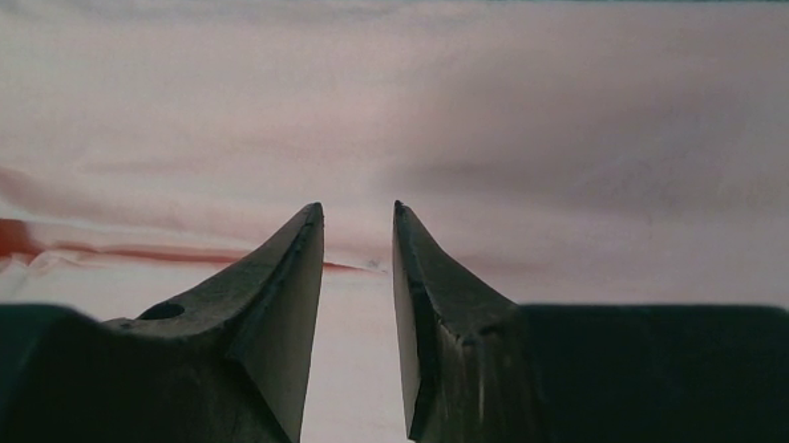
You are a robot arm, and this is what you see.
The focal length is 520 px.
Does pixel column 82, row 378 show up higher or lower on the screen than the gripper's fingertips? lower
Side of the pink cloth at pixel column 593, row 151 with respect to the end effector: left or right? right
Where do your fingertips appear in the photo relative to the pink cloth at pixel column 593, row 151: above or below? below
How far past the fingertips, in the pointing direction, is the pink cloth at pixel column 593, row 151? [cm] about 3.6 cm
